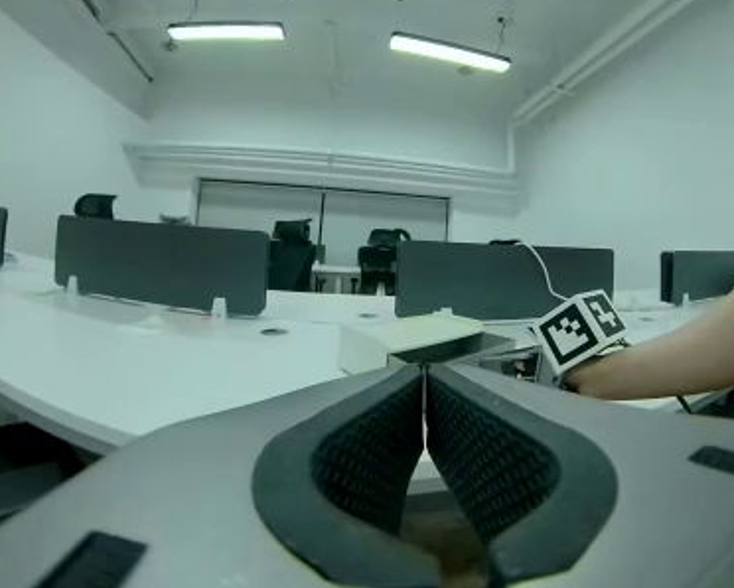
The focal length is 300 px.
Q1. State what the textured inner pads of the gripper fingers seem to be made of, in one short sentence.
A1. They seem to be made of black rubber or a similar flexible plastic.

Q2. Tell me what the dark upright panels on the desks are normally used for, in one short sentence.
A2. They are normally used to divide desks into separate workspaces and give some privacy.

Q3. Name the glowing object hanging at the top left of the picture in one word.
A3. Light

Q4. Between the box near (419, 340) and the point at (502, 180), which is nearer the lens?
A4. The box near (419, 340).

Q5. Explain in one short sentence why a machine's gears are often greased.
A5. Grease reduces friction and wear between the gear teeth as they turn.

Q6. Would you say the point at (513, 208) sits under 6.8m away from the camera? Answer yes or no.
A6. Yes.

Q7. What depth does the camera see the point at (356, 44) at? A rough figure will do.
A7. 2.6m.

